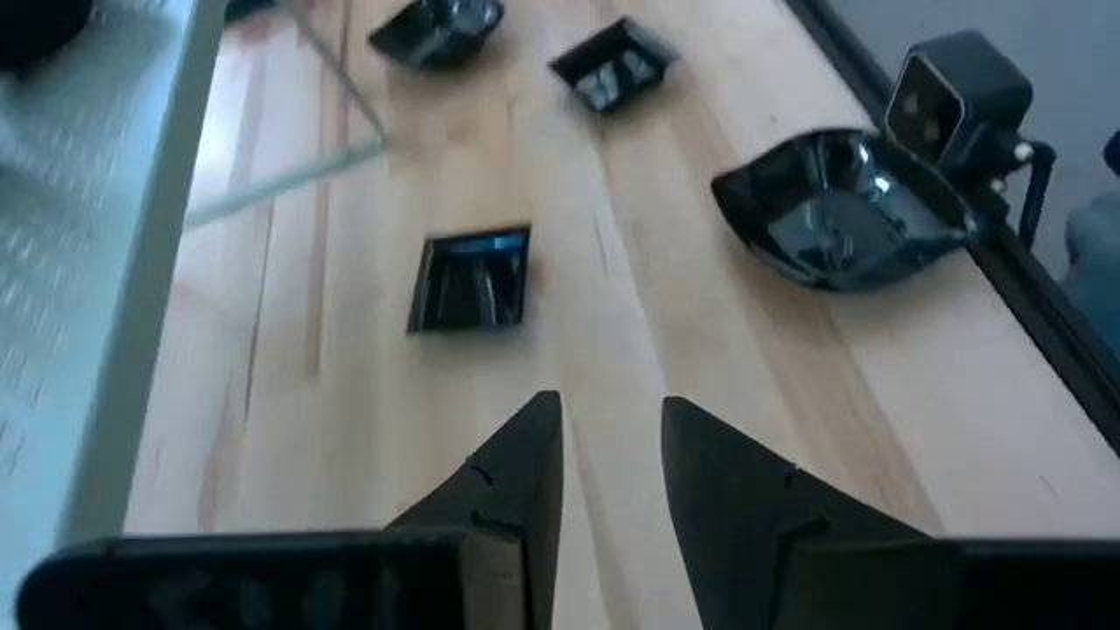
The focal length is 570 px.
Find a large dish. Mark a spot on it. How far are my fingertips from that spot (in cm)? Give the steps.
Where the fingertips would meet: at (617, 419), depth ≈ 11.0 cm
Large dish: at (840, 210), depth ≈ 25.2 cm
Forward = object depth − fingertip depth = 25.2 − 11.0 = 14.2 cm
Right of the fingertips ≈ 11.3 cm
Down from the fingertips ≈ -6.8 cm
Distance = √(forward² + right² + down²) = √(14.2² + 11.3² + (-6.8)²) = 19.4 cm
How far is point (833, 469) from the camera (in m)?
0.22
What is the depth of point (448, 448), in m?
0.26
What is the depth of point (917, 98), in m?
0.24
